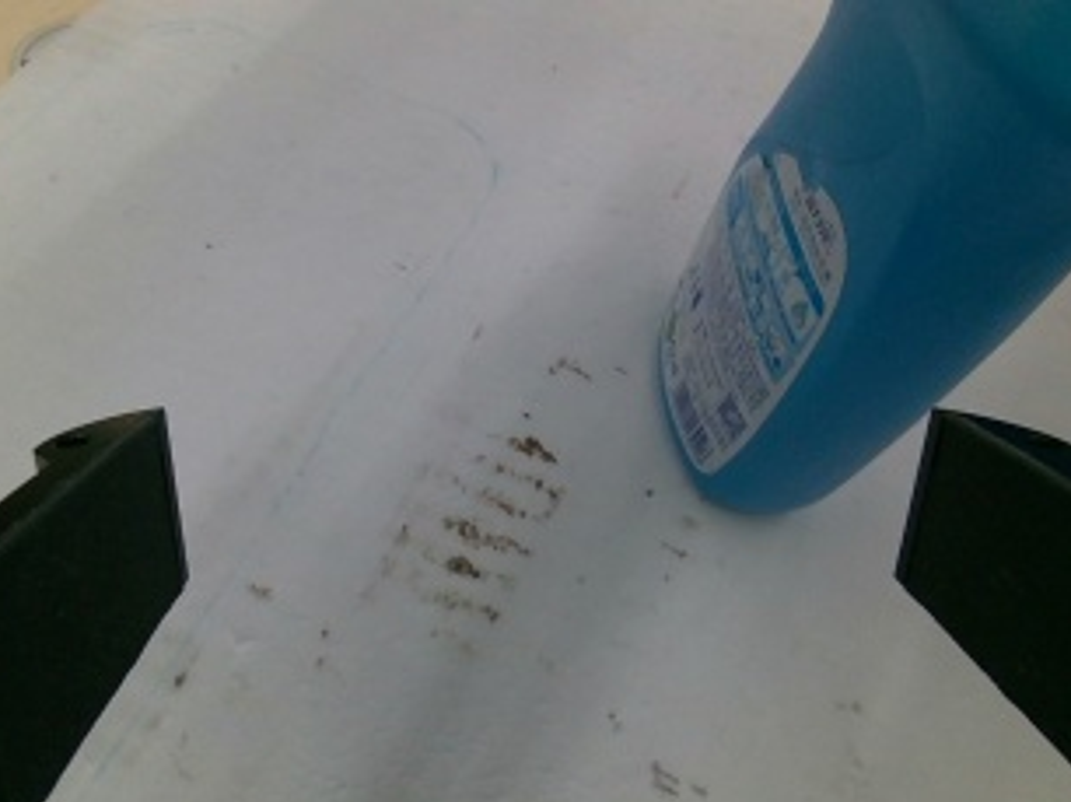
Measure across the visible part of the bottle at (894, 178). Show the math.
Actual size ≈ 6.8 cm
Edge pixels: (798, 70), (1021, 321)
Apparent size = √((1021 - 798)² + (321 - 70)²) = 336 px
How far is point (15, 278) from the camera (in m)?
0.270
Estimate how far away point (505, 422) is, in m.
0.254
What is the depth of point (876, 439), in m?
0.187
